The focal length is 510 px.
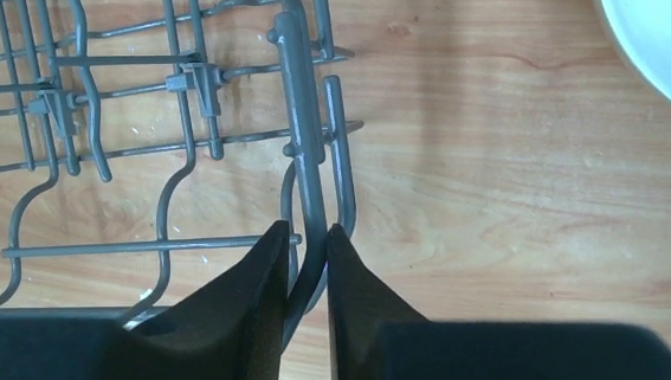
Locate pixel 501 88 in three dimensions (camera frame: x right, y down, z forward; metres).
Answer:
(0.068, -0.042, 0.208)

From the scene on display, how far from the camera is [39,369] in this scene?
32 millimetres

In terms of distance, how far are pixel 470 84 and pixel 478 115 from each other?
0.044 feet

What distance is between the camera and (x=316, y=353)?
256 mm

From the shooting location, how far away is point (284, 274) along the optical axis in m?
0.123

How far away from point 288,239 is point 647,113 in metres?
0.154

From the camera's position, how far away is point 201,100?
23.7 cm

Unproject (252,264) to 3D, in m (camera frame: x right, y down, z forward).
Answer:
(-0.018, 0.016, 0.108)

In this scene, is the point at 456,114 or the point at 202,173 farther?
the point at 202,173

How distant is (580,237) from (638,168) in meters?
0.035

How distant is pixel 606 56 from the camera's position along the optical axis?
0.642 feet

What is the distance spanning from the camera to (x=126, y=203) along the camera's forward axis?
0.876 ft

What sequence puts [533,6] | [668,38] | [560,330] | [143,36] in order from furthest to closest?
[143,36] → [533,6] → [668,38] → [560,330]

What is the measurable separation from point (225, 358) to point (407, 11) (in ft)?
0.601

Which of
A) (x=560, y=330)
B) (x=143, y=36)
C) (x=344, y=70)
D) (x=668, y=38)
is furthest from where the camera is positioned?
(x=143, y=36)

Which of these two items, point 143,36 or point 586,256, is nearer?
point 586,256

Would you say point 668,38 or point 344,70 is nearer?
point 668,38

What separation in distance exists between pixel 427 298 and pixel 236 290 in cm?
15.8

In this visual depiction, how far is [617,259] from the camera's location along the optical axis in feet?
0.692

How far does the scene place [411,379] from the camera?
0.106ft

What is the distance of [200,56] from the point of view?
9.27 inches

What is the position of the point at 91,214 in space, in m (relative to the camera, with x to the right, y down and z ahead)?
(-0.132, 0.013, 0.274)
